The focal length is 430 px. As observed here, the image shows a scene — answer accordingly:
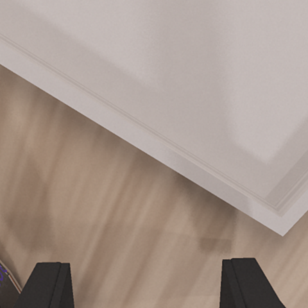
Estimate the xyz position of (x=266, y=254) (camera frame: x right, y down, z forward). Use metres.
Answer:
(0.035, 0.031, 0.134)

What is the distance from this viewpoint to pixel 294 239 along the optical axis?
0.132m

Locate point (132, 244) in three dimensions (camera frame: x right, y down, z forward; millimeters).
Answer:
(-6, 28, 132)

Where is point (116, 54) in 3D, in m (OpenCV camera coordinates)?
(-0.009, -0.025, 0.105)

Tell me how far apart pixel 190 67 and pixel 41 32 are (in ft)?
0.124

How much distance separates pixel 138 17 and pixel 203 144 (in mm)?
37

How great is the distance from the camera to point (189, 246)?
0.434 feet

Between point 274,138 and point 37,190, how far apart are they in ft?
0.226

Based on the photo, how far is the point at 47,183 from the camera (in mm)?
123

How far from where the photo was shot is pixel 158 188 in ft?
0.407

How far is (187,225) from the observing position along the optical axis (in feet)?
0.424

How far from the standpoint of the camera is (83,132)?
117mm

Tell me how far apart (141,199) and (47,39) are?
0.170ft

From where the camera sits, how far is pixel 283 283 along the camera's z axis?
0.138m

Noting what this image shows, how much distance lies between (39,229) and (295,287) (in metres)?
0.084

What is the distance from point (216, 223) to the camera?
5.08 inches

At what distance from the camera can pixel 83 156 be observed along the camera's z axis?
0.393 feet
